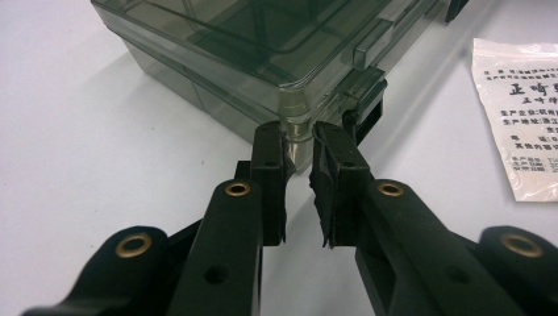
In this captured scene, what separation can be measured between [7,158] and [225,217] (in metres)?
0.16

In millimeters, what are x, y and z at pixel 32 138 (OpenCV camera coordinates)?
(-139, -11, 160)

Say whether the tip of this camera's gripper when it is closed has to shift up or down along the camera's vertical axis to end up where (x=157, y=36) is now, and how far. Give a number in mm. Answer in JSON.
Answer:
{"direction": "up", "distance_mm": 42}

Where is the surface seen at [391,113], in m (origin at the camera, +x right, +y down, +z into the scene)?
(0.059, -0.023, 0.149)

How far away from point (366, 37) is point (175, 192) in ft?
0.34

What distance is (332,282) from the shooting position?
0.11 metres

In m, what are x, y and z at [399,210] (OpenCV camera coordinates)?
(0.028, 0.012, 0.067)

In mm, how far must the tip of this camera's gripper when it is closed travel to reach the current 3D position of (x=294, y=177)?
27

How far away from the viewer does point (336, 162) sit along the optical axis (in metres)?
0.08

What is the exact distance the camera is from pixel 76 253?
123mm

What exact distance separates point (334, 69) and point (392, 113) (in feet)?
0.24

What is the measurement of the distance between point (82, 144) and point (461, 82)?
211mm

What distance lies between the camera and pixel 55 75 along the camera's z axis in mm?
187

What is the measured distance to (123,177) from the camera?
142 millimetres

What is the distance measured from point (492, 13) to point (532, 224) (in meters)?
0.14

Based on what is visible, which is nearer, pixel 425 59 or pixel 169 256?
pixel 169 256

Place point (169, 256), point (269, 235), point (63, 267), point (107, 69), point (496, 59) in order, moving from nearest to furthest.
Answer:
point (169, 256) < point (269, 235) < point (63, 267) < point (496, 59) < point (107, 69)

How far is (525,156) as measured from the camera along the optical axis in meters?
0.13

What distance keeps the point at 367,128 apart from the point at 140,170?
113 millimetres

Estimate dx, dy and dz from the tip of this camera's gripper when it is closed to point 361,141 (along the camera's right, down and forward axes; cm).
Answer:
(3.5, -0.3, 2.9)

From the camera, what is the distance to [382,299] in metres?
0.07

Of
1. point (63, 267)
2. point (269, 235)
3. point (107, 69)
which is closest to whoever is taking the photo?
point (269, 235)

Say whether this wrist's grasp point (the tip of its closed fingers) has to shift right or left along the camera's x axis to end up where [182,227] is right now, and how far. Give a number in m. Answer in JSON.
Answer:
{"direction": "left", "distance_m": 0.047}

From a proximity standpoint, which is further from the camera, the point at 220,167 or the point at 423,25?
the point at 423,25

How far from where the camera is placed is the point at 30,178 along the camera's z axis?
145mm

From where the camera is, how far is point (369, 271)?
0.07 m
